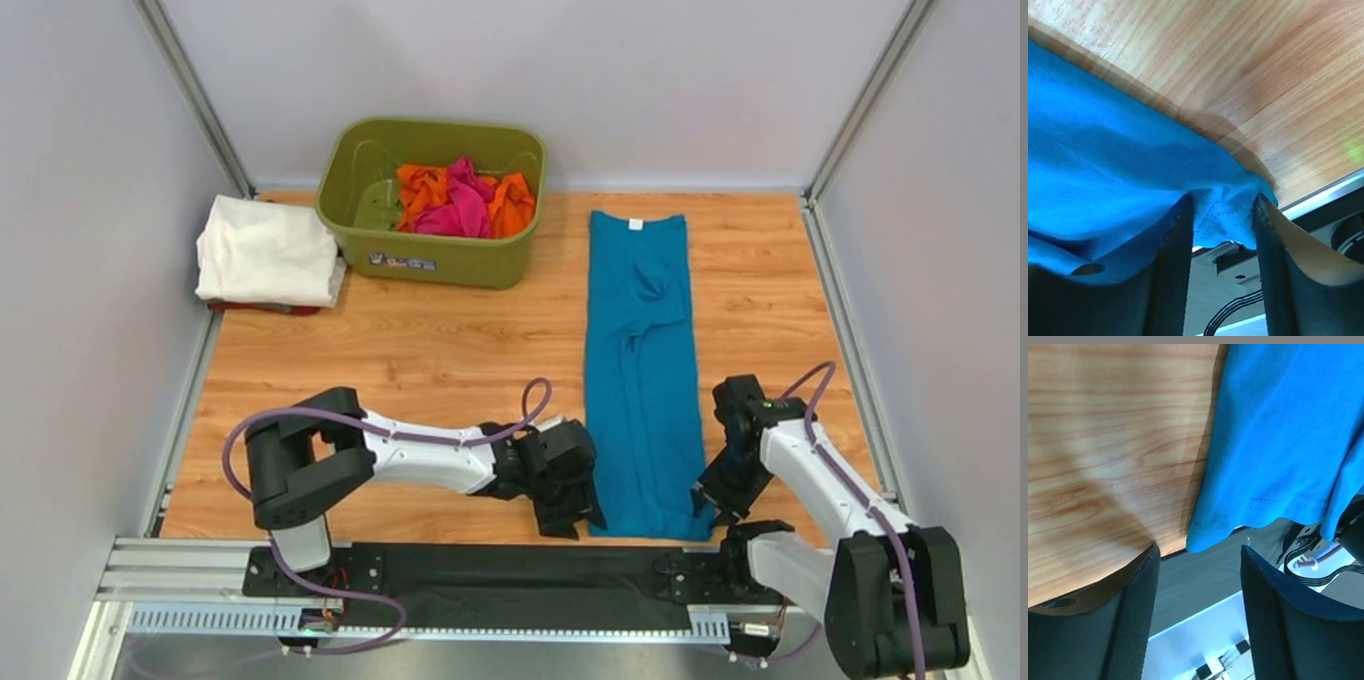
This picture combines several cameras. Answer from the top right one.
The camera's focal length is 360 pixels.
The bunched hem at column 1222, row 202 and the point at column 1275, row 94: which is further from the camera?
The bunched hem at column 1222, row 202 is further.

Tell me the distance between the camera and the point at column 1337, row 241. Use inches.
It's about 6.7 in away.

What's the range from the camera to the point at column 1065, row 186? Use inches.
Maybe 5.3 in.

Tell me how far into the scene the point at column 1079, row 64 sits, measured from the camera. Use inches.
Around 4.1 in.

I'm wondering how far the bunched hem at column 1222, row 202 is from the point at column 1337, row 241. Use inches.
roughly 2.6 in

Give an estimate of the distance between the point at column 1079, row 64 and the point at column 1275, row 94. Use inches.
Just about 2.4 in.

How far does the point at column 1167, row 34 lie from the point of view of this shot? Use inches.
It's roughly 3.7 in from the lens.

